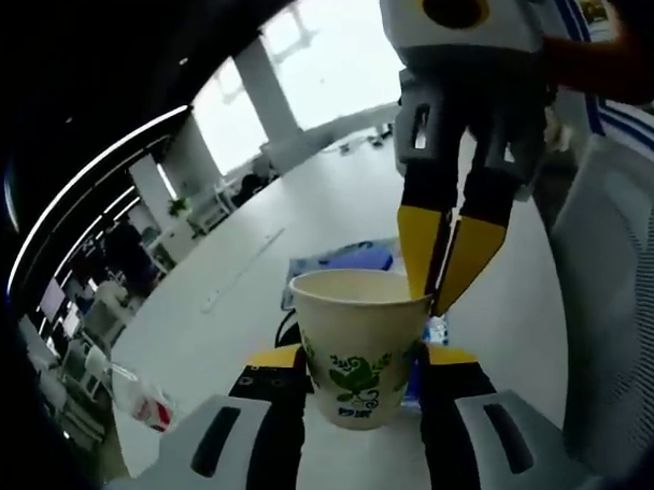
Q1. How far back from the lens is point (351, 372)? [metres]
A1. 0.09 m.

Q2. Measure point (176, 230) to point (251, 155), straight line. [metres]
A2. 1.69 m.

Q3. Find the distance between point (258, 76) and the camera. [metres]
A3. 2.39 m.

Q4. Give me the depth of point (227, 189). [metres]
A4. 2.93 m.

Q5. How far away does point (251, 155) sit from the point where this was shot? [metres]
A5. 3.43 m.

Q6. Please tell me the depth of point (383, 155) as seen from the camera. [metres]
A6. 0.81 m.

